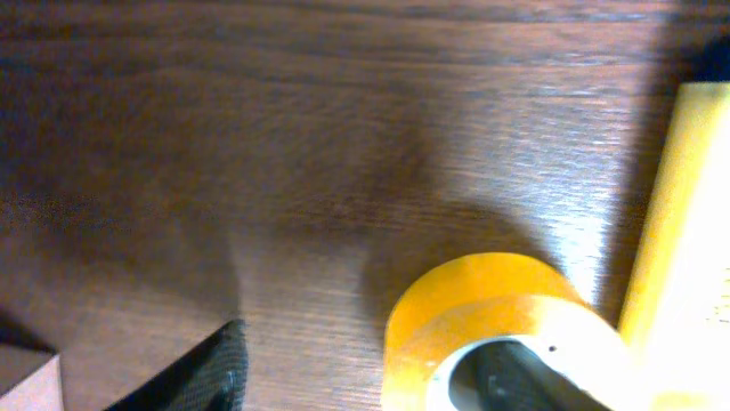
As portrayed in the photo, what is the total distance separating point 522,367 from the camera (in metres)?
0.07

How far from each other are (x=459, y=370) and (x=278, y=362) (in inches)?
2.12

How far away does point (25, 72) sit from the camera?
0.289ft

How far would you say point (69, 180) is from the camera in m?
0.10

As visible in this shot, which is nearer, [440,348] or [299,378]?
[440,348]

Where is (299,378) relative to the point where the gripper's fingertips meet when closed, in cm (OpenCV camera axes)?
(-1.8, 1.6, 1.3)

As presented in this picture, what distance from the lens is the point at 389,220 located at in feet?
0.29

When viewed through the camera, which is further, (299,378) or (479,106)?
(299,378)

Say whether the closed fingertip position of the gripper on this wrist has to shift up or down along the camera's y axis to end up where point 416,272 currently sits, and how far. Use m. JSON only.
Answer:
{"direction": "up", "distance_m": 0.018}

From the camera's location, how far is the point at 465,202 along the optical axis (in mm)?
87

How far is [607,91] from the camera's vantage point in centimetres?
7.7

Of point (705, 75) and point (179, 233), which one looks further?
point (179, 233)

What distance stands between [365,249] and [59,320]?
3.80 inches

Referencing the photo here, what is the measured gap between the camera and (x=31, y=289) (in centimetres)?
10.8

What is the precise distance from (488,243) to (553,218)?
1.6 cm

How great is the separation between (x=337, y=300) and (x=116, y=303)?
65 mm

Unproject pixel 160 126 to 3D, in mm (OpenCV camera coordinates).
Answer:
(-49, -19, 89)

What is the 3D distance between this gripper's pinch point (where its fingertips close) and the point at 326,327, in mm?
11

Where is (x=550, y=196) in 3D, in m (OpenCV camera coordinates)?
(0.043, -0.002, 0.084)

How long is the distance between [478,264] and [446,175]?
0.02 meters

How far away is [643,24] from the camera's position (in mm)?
73

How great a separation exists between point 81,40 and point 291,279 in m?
0.07

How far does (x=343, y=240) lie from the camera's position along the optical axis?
93 millimetres

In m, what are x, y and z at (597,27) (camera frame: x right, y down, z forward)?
(0.047, -0.035, 0.074)

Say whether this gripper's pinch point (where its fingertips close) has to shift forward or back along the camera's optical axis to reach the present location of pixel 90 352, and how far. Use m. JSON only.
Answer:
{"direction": "forward", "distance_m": 0.018}
